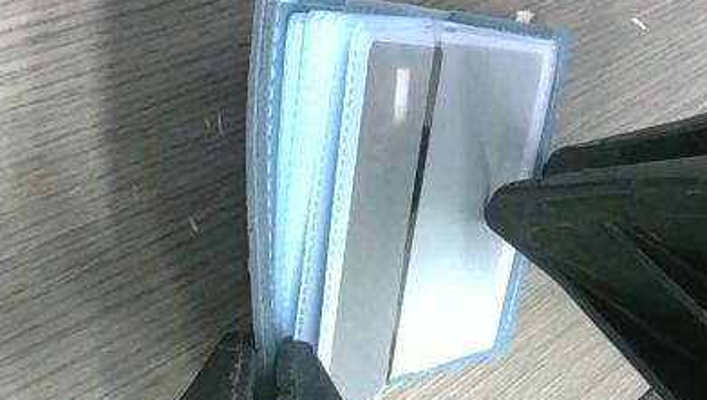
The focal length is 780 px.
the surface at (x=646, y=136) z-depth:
22.4cm
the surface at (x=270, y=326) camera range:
13.7cm
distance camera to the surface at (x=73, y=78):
14.2cm
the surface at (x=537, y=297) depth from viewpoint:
28.0cm
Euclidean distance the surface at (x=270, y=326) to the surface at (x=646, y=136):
13.5cm
